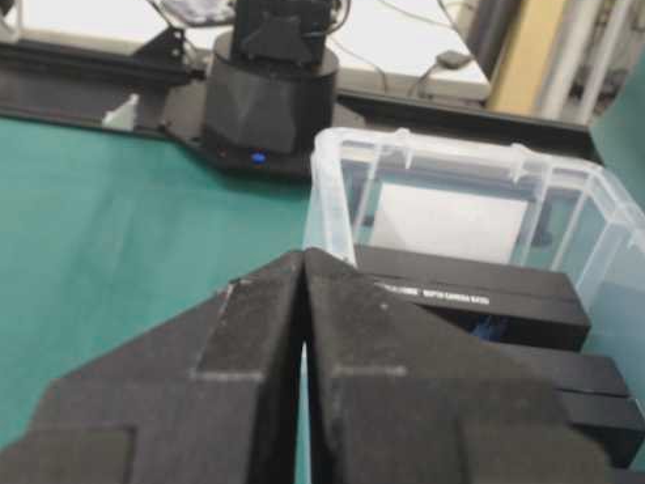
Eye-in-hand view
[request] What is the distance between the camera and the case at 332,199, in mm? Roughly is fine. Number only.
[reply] 454
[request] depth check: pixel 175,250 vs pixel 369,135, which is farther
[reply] pixel 175,250
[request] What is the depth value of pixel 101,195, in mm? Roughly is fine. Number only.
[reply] 671
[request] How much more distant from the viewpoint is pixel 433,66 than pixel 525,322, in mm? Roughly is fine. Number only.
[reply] 624
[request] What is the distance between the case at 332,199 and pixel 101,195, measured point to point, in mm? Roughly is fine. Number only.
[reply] 282
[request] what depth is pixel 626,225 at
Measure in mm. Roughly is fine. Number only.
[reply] 486
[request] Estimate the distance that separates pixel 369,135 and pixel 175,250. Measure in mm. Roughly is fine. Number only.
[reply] 190
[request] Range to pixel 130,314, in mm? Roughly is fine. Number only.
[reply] 552
